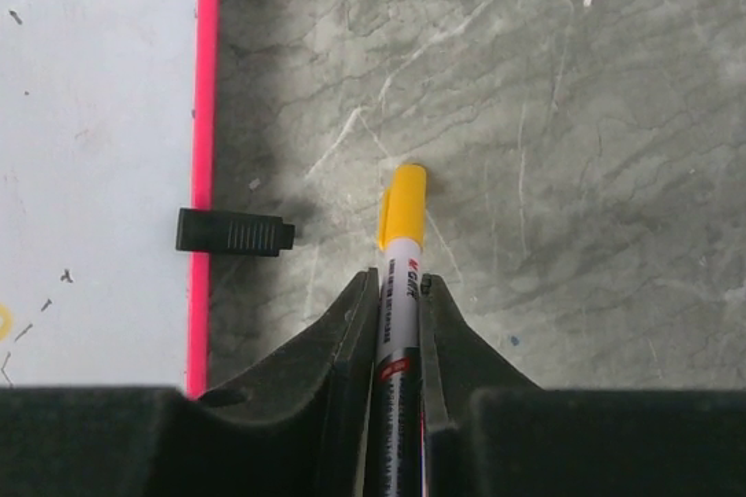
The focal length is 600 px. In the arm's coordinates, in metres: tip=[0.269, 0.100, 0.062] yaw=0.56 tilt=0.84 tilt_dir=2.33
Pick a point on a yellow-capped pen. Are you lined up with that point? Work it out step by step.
Yellow-capped pen: at (401, 207)
Where the gripper would land, going straight down: (442, 258)
Error right in the image ≈ -0.006 m
Error up in the image ≈ 0.018 m
Image right, in the arm's axes = (cos(yaw), sin(yaw)) = (cos(0.56), sin(0.56)) = (0.847, 0.531)
Image up, in the arm's axes = (-sin(yaw), cos(yaw)) = (-0.531, 0.847)
Move = error right × image right + error up × image up = -0.006 × (0.847, 0.531) + 0.018 × (-0.531, 0.847) = (-0.015, 0.012) m
Target = tip + move = (0.269, 0.100) + (-0.015, 0.012) = (0.254, 0.112) m
Length of the move = √((-0.015)² + 0.012²) = 0.019 m
Lined up (within 0.02 m)? 0.019 < 0.02, so yes
